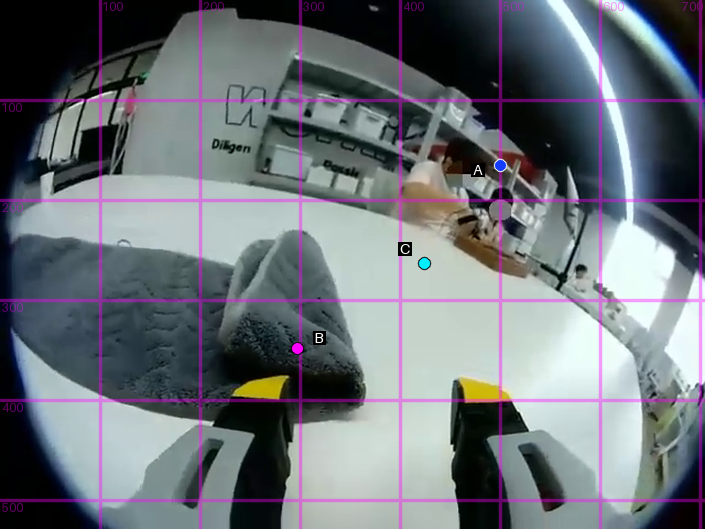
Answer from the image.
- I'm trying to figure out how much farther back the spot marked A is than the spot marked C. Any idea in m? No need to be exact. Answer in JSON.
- {"value_m": 2.15}
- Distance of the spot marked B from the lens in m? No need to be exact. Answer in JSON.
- {"value_m": 0.13}
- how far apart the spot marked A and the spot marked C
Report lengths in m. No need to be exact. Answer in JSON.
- {"value_m": 3.19}
